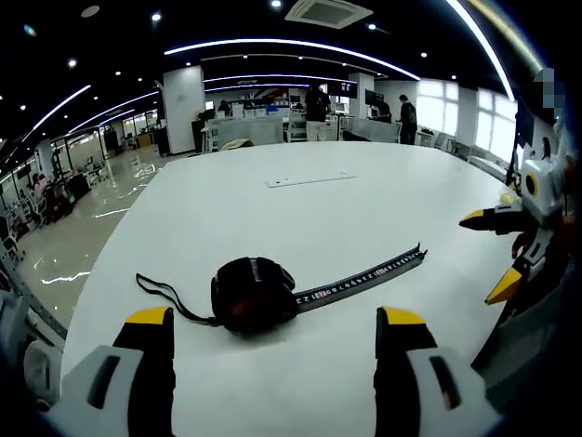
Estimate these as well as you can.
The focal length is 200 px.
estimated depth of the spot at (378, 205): 45 centimeters
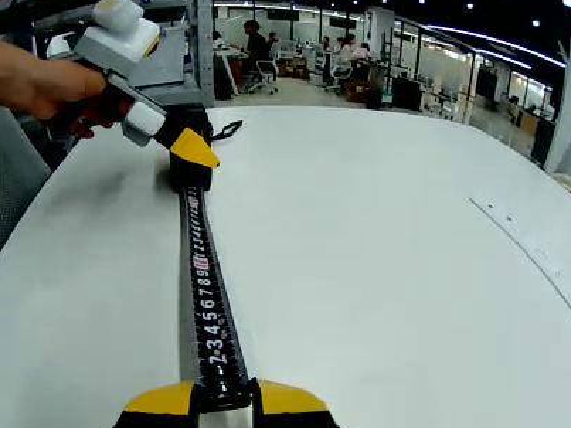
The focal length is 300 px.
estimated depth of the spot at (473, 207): 36 centimeters
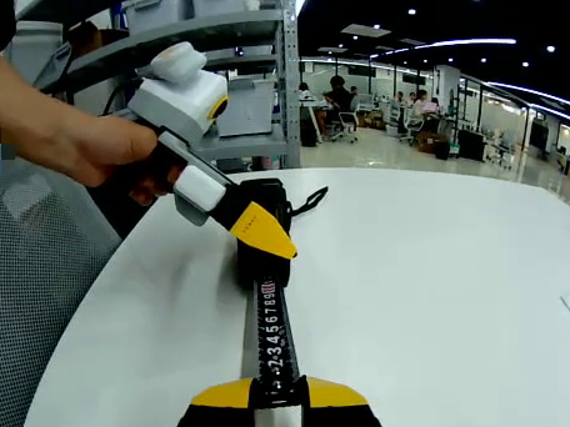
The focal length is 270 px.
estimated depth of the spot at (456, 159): 396 centimeters
